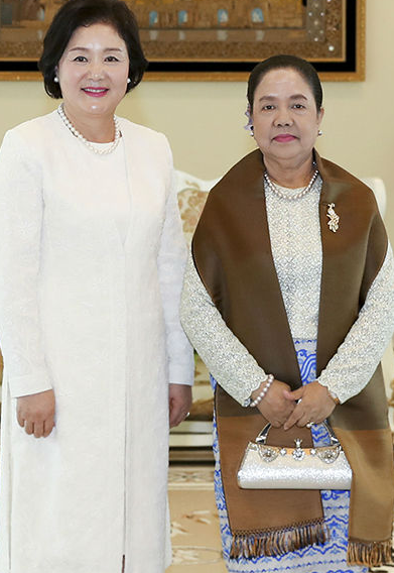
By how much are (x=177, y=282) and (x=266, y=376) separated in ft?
1.09

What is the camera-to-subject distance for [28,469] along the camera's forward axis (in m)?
2.94

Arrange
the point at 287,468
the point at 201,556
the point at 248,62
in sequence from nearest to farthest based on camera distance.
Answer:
the point at 287,468 < the point at 201,556 < the point at 248,62

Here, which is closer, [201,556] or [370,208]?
[370,208]

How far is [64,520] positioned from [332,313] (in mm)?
728

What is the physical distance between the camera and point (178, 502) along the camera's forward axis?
5.37 metres

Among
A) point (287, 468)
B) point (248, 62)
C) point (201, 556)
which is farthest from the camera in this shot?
point (248, 62)

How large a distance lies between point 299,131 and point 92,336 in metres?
0.63

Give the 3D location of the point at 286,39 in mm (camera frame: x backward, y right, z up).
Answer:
(-9483, 630, 1730)

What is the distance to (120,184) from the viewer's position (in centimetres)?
295

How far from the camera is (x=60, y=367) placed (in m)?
2.91

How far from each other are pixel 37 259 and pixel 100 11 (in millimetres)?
558

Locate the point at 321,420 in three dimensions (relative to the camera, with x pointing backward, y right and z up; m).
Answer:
(-2.91, 0.27, -0.29)

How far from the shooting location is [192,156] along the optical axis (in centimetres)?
959

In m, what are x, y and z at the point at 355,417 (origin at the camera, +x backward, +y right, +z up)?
(-2.98, 0.35, -0.29)

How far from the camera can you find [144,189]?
2974 millimetres

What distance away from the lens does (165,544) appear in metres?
3.04

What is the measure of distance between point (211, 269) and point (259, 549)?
0.61 meters

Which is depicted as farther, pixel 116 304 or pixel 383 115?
pixel 383 115

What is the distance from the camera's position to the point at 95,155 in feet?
9.71

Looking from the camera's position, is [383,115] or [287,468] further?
[383,115]

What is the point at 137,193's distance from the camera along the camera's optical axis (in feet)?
9.70

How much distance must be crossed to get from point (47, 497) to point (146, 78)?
678 centimetres
